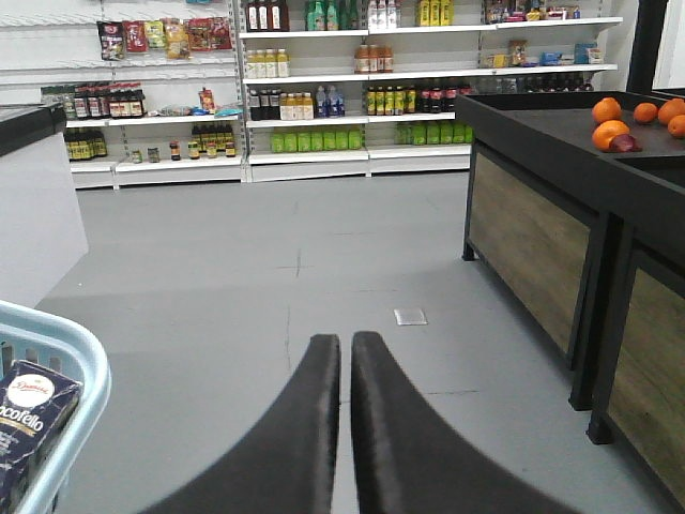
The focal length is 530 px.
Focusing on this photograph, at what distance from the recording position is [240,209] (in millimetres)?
3391

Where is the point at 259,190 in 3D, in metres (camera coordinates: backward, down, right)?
(-3.791, -0.349, -0.571)

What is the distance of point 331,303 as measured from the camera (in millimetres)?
2177

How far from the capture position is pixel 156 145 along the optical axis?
13.642 feet

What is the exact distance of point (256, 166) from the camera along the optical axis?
12.954ft

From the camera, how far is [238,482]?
64 millimetres

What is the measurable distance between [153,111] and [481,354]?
124.78 inches

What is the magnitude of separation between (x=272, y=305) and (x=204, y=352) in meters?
0.382

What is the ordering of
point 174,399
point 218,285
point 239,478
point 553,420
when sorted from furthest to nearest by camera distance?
1. point 218,285
2. point 174,399
3. point 553,420
4. point 239,478

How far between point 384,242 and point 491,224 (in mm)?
743

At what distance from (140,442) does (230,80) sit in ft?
10.375

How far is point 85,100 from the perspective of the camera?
3821mm

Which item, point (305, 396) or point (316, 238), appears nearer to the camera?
point (305, 396)

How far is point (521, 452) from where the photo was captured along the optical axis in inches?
54.57

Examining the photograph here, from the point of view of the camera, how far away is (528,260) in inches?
71.15

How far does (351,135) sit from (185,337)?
8.295 ft

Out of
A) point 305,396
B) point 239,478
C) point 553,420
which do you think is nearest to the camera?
point 239,478

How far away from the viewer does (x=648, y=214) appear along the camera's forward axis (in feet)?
3.327

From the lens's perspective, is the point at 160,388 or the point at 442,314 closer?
the point at 160,388

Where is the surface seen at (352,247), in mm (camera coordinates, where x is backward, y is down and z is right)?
(-2728, 47, 68)

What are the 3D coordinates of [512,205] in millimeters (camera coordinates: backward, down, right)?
(-1911, -122, 621)

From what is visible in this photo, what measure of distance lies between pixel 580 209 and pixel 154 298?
67.11 inches
